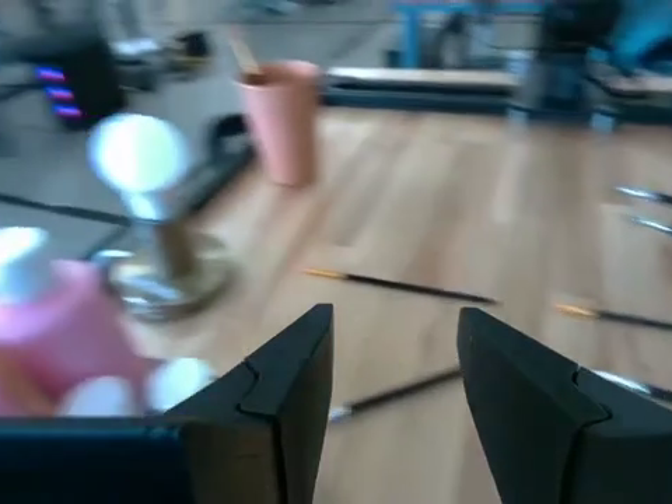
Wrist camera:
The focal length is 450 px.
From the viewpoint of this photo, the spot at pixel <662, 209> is 42.4 centimetres away.
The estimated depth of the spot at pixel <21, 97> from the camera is 332.5 centimetres.
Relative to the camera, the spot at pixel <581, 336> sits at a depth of 32.0 centimetres.
